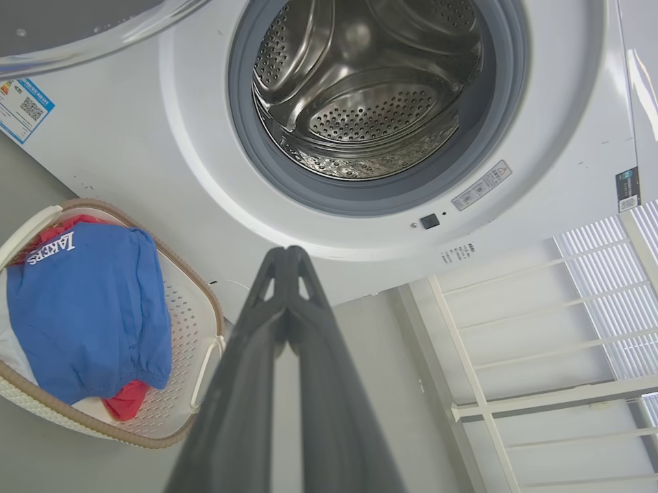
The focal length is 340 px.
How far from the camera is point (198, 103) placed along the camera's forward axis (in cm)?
41.5

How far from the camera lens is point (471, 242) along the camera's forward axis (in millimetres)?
525

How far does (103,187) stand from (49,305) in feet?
0.699

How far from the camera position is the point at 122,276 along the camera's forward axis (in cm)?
41.3

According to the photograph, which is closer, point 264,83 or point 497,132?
point 497,132

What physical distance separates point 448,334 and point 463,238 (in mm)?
1899

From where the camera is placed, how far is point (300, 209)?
0.524 metres

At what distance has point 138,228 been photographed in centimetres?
43.8

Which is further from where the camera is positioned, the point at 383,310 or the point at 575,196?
the point at 383,310

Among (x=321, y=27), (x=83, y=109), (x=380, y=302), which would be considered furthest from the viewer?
(x=380, y=302)

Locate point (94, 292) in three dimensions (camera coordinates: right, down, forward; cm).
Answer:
(-29.2, 5.9, 38.6)

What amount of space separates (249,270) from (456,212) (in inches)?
13.89

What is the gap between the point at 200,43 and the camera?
36.7 cm

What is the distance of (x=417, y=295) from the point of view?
2.276 m

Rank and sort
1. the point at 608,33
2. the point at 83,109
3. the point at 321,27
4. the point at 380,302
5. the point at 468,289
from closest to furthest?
the point at 608,33, the point at 83,109, the point at 321,27, the point at 380,302, the point at 468,289

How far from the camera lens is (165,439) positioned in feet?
1.236

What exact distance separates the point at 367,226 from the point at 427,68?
1.382 ft

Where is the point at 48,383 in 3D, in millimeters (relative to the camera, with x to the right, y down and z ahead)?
(-331, 163, 357)

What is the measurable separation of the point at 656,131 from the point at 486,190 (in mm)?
191

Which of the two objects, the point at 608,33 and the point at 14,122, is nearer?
the point at 608,33

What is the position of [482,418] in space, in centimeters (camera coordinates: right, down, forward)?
(90.8, 103.3, 211.2)

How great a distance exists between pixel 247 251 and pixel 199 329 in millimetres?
150

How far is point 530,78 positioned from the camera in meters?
0.383
